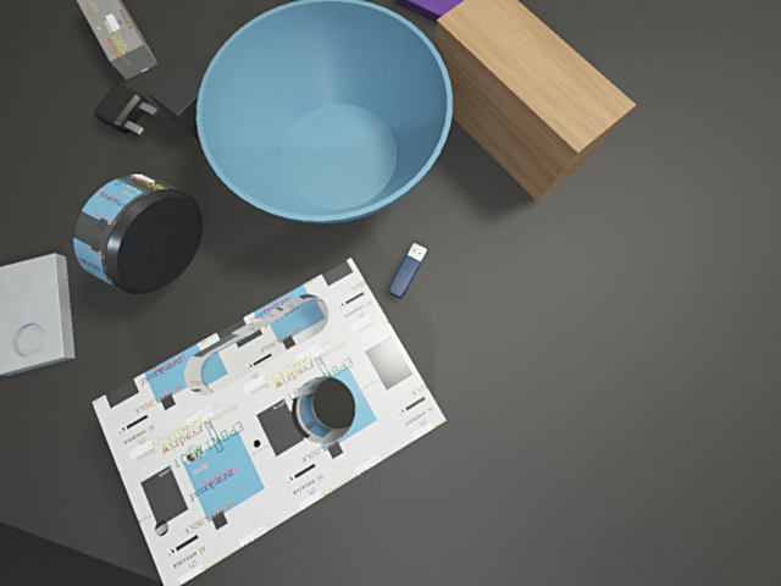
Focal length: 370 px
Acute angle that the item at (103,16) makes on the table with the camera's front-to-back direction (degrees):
28 deg
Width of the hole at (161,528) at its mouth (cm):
0.8 cm
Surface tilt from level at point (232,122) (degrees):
63 deg
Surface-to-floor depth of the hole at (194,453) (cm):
0.6 cm
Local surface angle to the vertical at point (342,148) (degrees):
90 deg
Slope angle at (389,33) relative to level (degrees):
70 deg
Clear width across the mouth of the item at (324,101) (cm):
17.7 cm
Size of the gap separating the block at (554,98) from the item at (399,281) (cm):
10.5 cm
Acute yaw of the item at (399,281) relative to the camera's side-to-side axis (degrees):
62 deg
